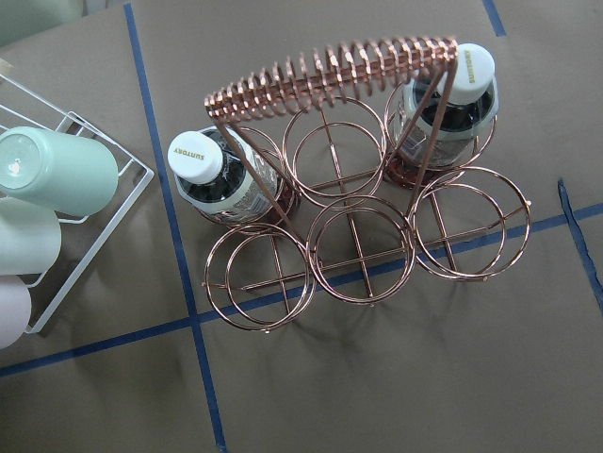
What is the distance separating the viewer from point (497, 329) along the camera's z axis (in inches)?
16.90

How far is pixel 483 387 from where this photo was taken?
0.423m

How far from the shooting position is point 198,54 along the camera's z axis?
51.9cm

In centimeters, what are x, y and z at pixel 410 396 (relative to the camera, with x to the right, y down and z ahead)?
(10.7, 16.5, 43.2)

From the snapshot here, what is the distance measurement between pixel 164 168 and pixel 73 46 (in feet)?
0.676

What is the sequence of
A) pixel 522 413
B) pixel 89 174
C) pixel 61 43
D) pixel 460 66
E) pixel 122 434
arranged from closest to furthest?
pixel 460 66
pixel 89 174
pixel 522 413
pixel 122 434
pixel 61 43

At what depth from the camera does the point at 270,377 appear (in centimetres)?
45.4

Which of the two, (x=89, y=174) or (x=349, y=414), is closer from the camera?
(x=89, y=174)

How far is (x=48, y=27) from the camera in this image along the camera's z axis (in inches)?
23.80

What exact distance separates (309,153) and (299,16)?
6.50 inches

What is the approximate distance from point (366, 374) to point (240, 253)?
181 mm

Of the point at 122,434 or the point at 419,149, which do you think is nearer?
the point at 419,149

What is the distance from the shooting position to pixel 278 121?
0.494m

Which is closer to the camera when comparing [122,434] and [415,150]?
[415,150]

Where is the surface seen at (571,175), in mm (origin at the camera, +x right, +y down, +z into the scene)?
(271, -54, 440)

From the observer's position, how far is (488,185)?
1.478ft

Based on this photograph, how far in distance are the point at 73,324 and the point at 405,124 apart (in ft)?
1.376

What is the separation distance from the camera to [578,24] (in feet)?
1.508

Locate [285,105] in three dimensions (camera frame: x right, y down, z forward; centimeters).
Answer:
(-0.6, -4.3, 15.3)

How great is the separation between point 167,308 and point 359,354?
0.213m

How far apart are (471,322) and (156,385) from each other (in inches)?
13.16

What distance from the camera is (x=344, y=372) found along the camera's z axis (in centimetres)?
44.5

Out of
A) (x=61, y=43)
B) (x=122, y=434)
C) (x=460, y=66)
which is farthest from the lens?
(x=61, y=43)
